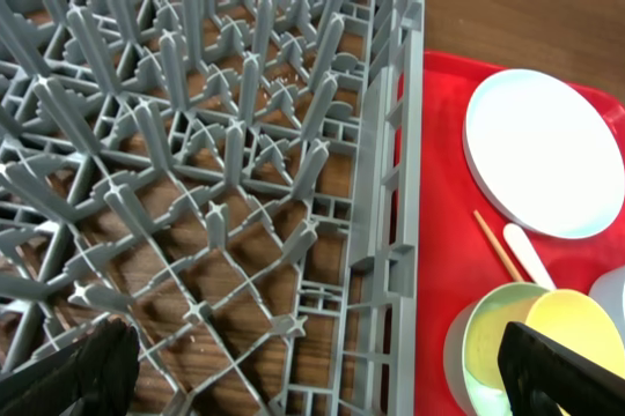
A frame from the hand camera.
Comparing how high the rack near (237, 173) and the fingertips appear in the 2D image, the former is higher.
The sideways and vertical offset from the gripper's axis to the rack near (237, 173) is 59 mm left and 25 mm down.
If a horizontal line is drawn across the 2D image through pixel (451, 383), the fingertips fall above it.
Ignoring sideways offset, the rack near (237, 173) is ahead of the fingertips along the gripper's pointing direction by 186 mm.
